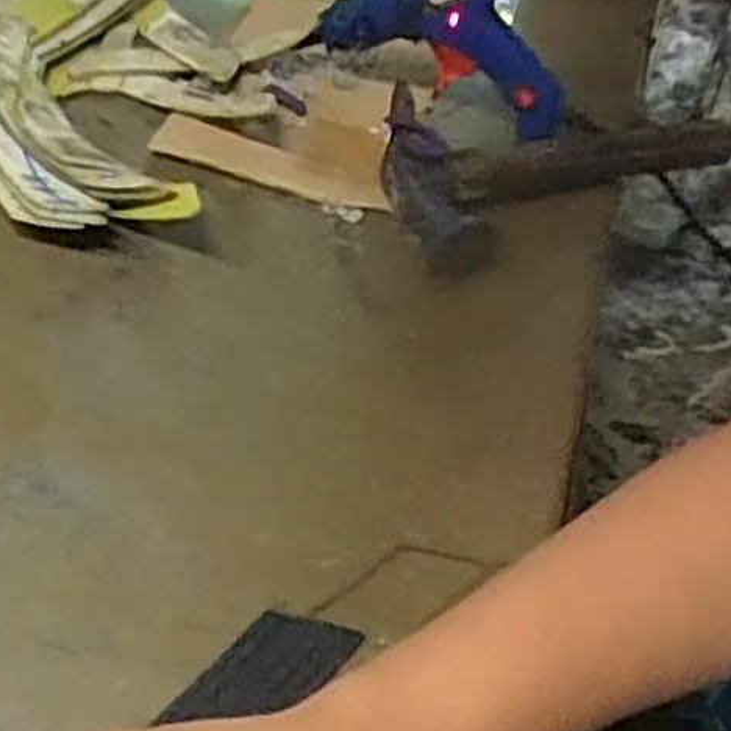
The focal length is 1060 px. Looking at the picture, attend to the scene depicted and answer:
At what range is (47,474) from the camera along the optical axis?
388 millimetres

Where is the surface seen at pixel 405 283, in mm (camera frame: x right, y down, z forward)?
(18, -37, 481)

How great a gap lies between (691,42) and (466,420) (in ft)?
1.018

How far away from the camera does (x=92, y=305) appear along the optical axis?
17.57 inches

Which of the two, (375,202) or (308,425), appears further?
(375,202)

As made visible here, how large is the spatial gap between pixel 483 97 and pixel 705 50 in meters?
0.145

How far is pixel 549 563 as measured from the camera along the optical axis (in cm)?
33.5

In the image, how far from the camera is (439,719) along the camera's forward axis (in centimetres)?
28.8

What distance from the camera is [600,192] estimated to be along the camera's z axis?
0.525 metres

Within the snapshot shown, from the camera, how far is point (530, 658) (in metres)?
0.305

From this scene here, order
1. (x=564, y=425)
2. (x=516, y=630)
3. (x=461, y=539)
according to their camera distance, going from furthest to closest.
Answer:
(x=564, y=425)
(x=461, y=539)
(x=516, y=630)

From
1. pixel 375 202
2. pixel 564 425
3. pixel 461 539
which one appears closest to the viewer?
pixel 461 539

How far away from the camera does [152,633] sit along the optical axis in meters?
0.352

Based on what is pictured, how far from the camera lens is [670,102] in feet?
2.085

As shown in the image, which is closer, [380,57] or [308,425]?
[308,425]

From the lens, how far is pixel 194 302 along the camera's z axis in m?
0.457

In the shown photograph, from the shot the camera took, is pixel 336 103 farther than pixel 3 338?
Yes

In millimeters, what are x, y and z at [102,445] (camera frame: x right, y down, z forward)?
(-100, 31, 398)

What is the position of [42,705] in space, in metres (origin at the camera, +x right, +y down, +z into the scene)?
(-0.102, 0.108, 0.331)

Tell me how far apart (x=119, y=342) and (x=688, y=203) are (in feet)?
1.138

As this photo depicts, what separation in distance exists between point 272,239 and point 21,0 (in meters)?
0.212

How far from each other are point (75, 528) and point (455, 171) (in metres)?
0.246

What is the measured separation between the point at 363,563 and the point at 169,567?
0.069 metres
